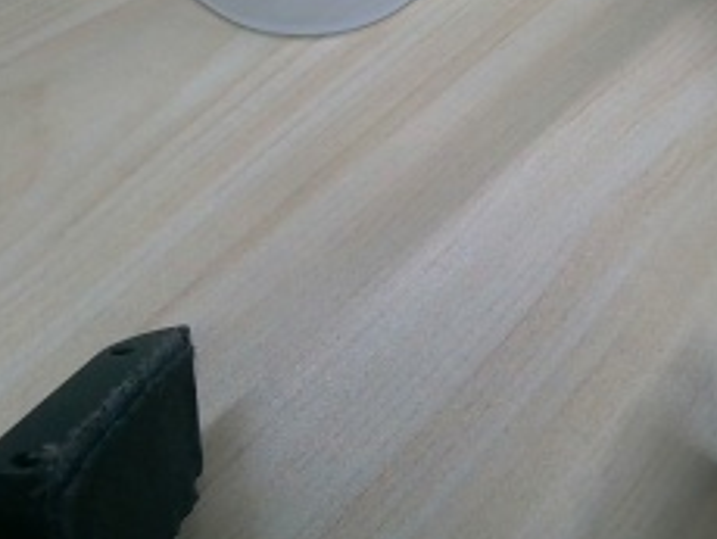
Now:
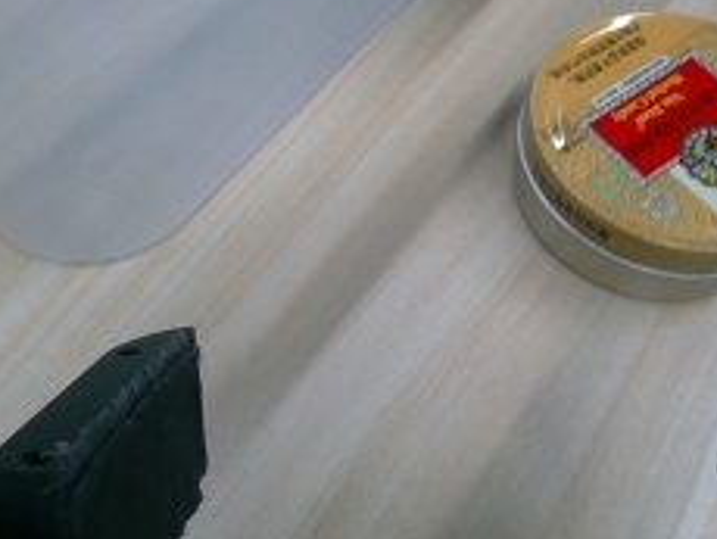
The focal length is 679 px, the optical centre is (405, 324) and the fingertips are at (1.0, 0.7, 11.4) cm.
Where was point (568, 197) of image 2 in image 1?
out of view
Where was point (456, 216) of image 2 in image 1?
[689, 31]
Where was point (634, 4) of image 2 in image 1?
out of view
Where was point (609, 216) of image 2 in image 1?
out of view
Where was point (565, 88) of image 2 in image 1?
out of view
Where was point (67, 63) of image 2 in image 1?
out of view
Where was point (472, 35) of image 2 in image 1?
out of view
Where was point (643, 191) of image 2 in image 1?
out of view
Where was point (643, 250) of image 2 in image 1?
out of view
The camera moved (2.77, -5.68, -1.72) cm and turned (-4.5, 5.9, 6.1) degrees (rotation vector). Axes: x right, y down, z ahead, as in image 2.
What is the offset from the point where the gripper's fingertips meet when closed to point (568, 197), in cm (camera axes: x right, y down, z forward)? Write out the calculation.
Match in image 1: out of view, so can't triangulate
Estimated depth: about 14.5 cm
Right of the camera = (x - centre x) * depth / focal length = (568 - 405) * 14.5 / 679 = 3.5 cm
Down from the camera = (y - centre y) * depth / focal length = (197 - 324) * 14.5 / 679 = -2.7 cm
Offset = (right, down, depth) - fingertips = (3.5, -2.7, 14.5) - (1.0, 0.7, 11.4) = (2.5, -3.4, 3.1) cm
Would closing now pinch that exact spot? no
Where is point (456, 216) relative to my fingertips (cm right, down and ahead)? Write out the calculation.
Match in image 1: (689, 31)
Lens distortion: small
With the camera's turn undone = (689, 31) rotated by (4.5, -5.9, -6.1) degrees = (584, -48)
Parallax in y = -48 - 216 = -264 px
Pixels from centre = -48 - 324 = -372 px
Depth = (focal length * move down - pixels from centre * move ahead) / parallax = (679 * (-5.68) - (-372) * (-1.72)) / (-264) = (-3856.72 - 639.84) / (-264) = -4496.56 / (-264) = 17.0 cm
Right of the camera = (x - centre x) * depth / focal length = (456 - 405) * 17.0 / 679 = 1.3 cm
Down from the camera = (y - centre y) * depth / focal length = (216 - 324) * 17.0 / 679 = -2.7 cm
Offset = (right, down, depth) - fingertips = (1.3, -2.7, 17.0) - (1.0, 0.7, 11.4) = (0.3, -3.4, 5.6) cm
Would closing now pinch that exact spot? no
